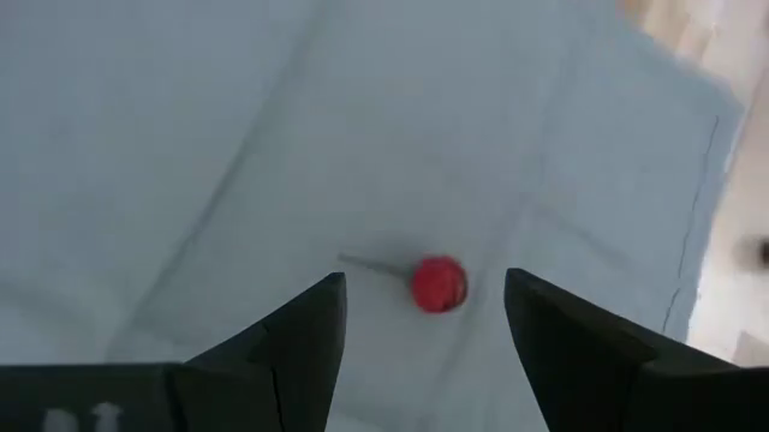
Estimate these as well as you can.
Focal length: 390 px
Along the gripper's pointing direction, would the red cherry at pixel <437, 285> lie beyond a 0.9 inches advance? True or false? True.
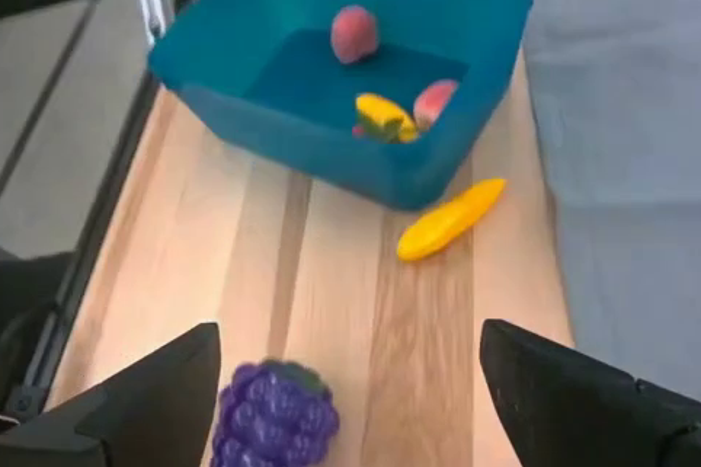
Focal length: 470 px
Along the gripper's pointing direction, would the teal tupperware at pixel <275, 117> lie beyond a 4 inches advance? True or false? True.
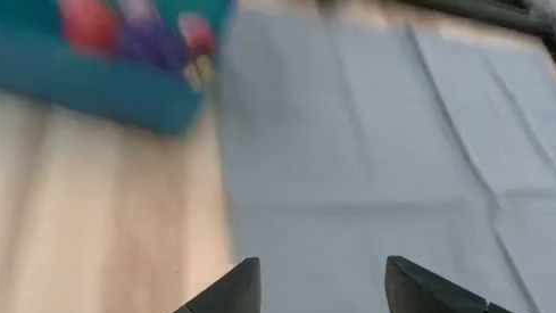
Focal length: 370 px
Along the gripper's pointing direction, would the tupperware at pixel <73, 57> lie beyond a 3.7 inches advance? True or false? True.
